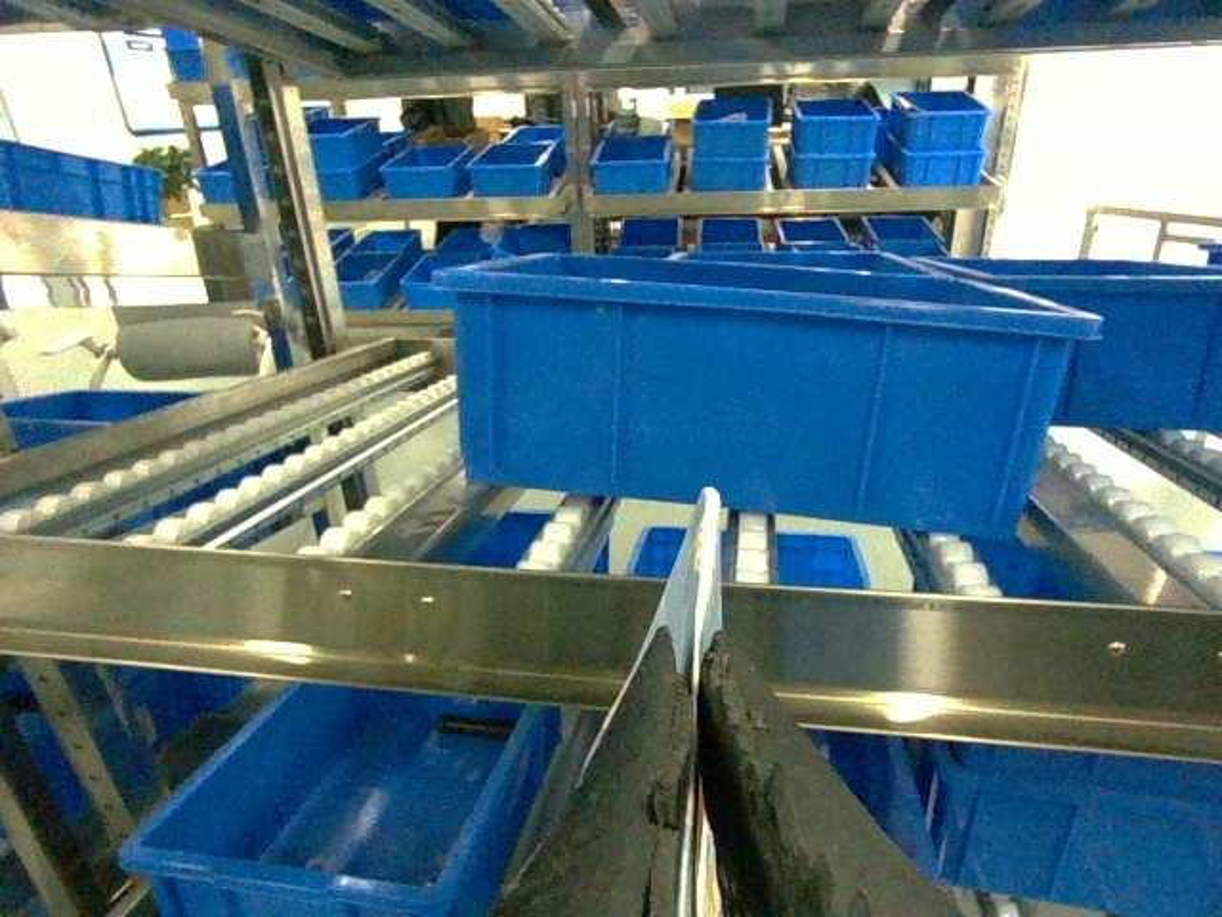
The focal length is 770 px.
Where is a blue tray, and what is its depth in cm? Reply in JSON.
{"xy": [833, 363], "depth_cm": 54.5}
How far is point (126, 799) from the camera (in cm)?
100.1
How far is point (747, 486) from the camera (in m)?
0.593
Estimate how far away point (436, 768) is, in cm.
119.6
